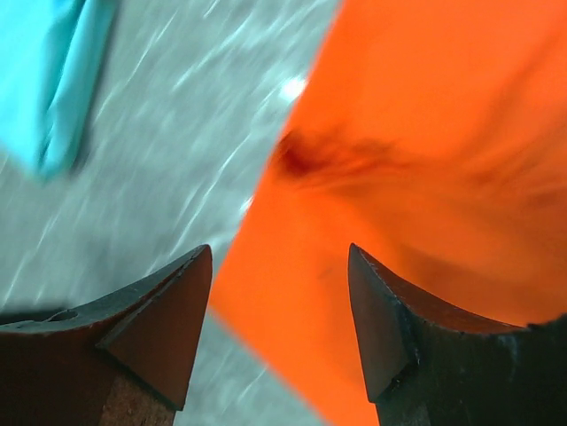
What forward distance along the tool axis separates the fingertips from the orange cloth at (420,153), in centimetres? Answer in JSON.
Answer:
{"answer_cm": 5.8}
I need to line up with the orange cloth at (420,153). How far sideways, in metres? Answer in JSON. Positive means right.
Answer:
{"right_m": 0.072}
